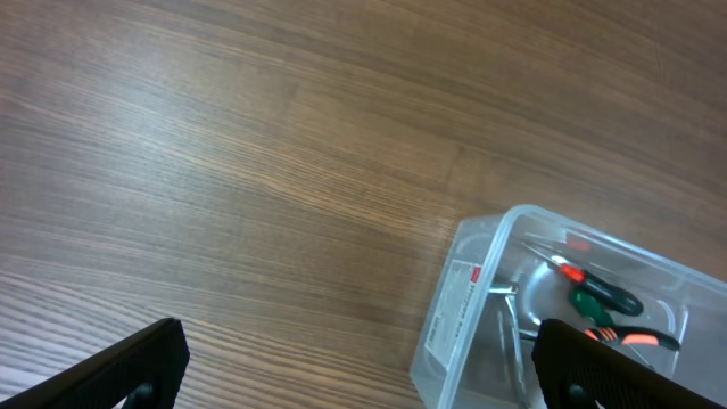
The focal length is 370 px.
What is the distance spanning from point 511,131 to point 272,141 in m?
0.232

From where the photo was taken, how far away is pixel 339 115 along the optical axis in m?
0.338

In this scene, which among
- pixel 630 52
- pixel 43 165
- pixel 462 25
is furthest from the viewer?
pixel 630 52

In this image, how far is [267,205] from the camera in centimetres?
32.4

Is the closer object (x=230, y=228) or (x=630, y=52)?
(x=230, y=228)

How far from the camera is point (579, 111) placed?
381mm

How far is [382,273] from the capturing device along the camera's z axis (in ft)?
1.118

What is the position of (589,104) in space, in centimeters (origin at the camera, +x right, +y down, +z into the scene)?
(23.6, -10.4, 38.4)

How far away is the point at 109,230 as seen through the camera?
302 millimetres

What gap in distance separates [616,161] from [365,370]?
1.097ft

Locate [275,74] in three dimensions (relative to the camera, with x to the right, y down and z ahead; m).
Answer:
(-0.078, -0.115, 0.329)

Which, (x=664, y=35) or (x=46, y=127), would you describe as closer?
(x=46, y=127)

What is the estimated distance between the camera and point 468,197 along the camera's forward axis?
1.173 ft

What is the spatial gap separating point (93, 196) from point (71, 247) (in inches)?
1.77

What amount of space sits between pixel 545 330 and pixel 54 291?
35.9 cm

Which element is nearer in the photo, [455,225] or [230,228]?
[230,228]

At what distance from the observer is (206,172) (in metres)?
0.316

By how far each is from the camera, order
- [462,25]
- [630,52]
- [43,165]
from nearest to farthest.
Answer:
[43,165] → [462,25] → [630,52]

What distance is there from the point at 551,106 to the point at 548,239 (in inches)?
5.35

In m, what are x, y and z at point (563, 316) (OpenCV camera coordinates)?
(0.204, 0.114, 0.373)

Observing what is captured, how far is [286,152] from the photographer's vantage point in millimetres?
328

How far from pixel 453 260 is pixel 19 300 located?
0.358 m

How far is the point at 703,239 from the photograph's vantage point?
1.329ft
